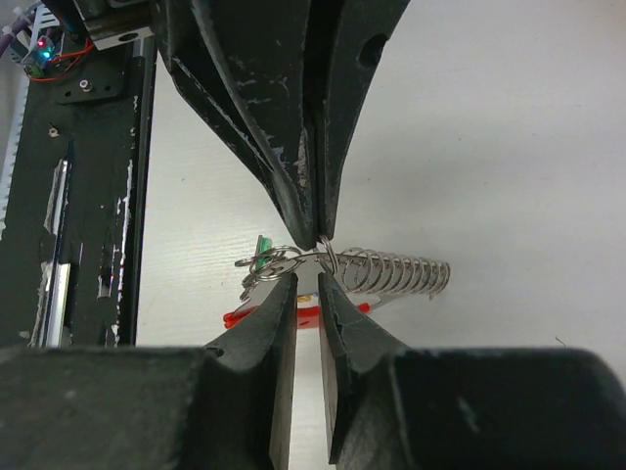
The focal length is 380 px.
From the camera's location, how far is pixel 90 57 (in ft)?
1.22

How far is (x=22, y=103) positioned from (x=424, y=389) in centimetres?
47.3

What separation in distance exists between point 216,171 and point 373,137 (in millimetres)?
136

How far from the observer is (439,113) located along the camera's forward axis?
31.8 centimetres

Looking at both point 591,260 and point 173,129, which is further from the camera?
point 173,129

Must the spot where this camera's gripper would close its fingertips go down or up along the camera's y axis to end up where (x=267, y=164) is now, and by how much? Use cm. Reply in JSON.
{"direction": "up", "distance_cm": 3.9}

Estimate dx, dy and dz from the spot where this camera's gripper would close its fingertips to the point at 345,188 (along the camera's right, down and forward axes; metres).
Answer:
(0.028, -0.055, 0.159)

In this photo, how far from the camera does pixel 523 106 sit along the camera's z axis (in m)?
0.31

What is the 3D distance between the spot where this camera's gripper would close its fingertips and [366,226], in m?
0.15

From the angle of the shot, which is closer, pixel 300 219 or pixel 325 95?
pixel 325 95

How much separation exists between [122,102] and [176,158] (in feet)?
0.28

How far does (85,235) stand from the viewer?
1.051 feet

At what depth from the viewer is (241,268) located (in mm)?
298

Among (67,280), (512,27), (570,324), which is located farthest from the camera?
(512,27)

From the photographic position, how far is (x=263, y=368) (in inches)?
2.23

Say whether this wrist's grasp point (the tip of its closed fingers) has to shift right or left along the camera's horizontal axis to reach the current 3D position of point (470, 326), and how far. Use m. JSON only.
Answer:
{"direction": "right", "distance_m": 0.112}

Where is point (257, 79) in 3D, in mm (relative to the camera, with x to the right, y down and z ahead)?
(-11, -31, 75)

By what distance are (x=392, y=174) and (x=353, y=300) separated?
105 millimetres

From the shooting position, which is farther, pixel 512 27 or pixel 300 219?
pixel 512 27

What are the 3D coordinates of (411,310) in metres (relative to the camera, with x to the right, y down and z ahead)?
(0.070, 0.053, 0.273)

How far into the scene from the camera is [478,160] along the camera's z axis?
0.30 m

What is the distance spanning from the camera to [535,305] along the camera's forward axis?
0.867 ft

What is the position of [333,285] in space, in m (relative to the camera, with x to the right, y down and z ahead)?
(0.007, 0.016, 0.126)

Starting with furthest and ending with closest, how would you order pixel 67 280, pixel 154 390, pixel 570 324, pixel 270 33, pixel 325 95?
1. pixel 67 280
2. pixel 570 324
3. pixel 325 95
4. pixel 270 33
5. pixel 154 390

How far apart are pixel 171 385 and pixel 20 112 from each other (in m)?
0.46

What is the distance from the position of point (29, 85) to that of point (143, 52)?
11.8 cm

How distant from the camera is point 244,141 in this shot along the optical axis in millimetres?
129
